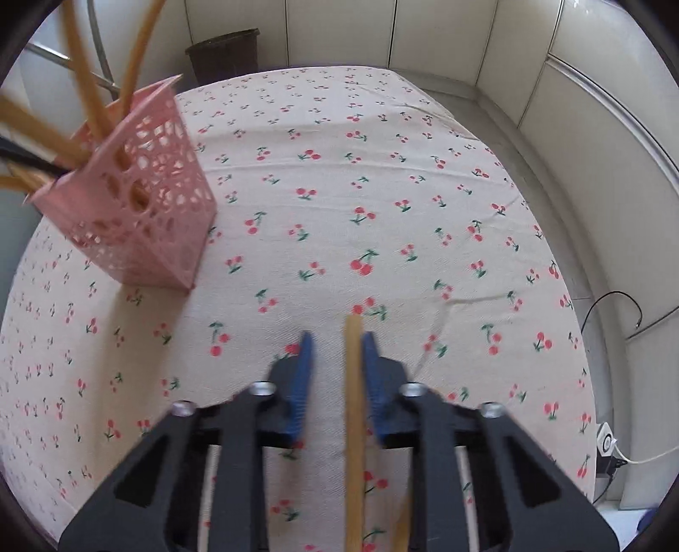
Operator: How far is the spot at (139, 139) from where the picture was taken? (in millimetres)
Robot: 74 millimetres or so.
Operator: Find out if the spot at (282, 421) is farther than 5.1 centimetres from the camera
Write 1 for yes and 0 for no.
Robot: 1
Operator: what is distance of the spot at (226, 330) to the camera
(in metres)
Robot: About 0.127 metres.
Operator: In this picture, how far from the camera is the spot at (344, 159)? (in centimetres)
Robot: Its depth is about 19.3 centimetres.
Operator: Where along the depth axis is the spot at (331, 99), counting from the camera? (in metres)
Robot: Depth: 0.240 metres.
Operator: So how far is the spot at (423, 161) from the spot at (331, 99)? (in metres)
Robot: My estimate is 0.131 metres.
